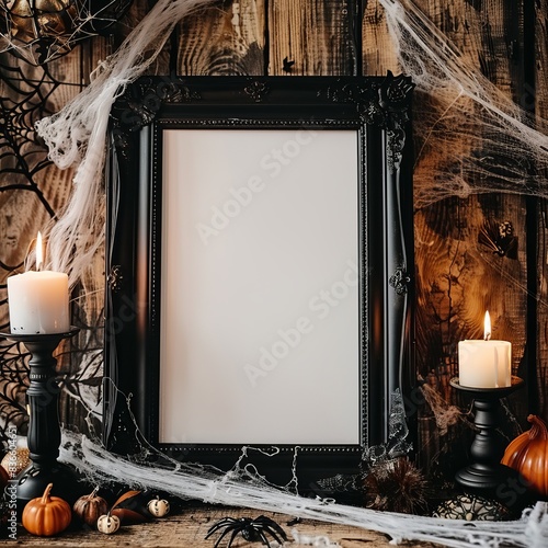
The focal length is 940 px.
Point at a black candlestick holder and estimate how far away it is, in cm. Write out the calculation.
Pixel: (487, 440)
Endpoints: (484, 491), (489, 388)
Span in the image = √((489 - 484)² + (491 - 388)²) = 103 px
True span ≈ 11.7 cm
Depth = focal length · true span / span in the image = 940 · 11.7 / 103 = 106.8 cm
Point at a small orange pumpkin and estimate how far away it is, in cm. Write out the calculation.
Pixel: (46, 514)
Endpoints: (23, 524), (69, 505)
Span in the image = √((69 - 23)² + (524 - 505)²) = 50 px
True span ≈ 5.3 cm
Depth = focal length · true span / span in the image = 940 · 5.3 / 50 = 99.6 cm
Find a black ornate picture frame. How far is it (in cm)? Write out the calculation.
Pixel: (152, 258)
Endpoints: (228, 468), (281, 77)
Span in the image = √((281 - 228)² + (468 - 77)²) = 395 px
True span ≈ 47.2 cm
Depth = focal length · true span / span in the image = 940 · 47.2 / 395 = 112.3 cm
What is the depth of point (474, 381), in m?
1.063
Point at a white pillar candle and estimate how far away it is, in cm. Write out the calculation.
Pixel: (38, 300)
Endpoints: (38, 232), (38, 332)
Span in the image = 332 - 232 = 100 px
True span ≈ 11.1 cm
Depth = focal length · true span / span in the image = 940 · 11.1 / 100 = 104.3 cm
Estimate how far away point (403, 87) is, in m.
1.128
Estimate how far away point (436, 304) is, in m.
1.169
